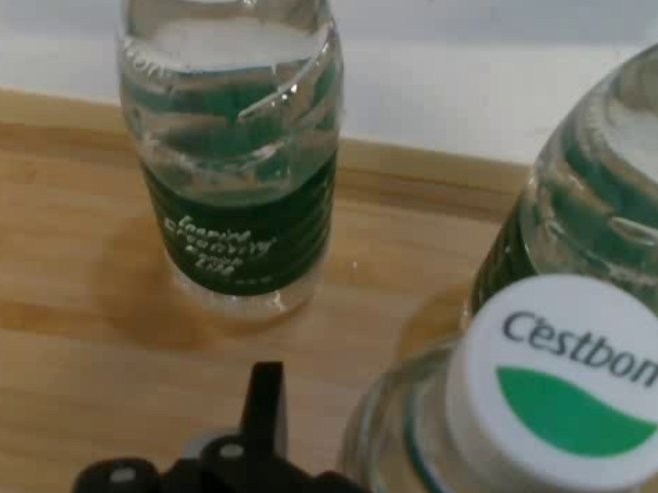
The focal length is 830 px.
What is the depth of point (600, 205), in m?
0.190
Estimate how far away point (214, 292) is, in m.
0.296
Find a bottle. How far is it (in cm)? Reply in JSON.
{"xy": [232, 65], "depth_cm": 18.9}
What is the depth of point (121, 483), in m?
0.120
